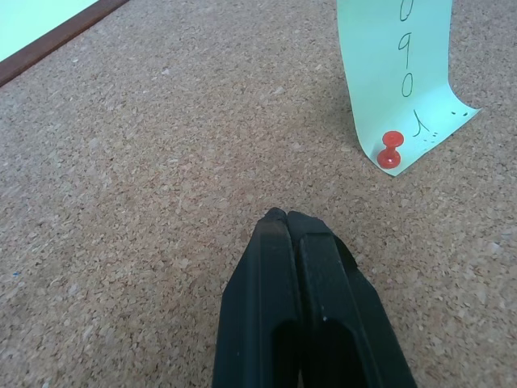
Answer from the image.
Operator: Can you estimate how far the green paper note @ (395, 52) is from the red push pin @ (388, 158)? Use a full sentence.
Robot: Going straight from the red push pin @ (388, 158) to the green paper note @ (395, 52) covers 3.6 cm.
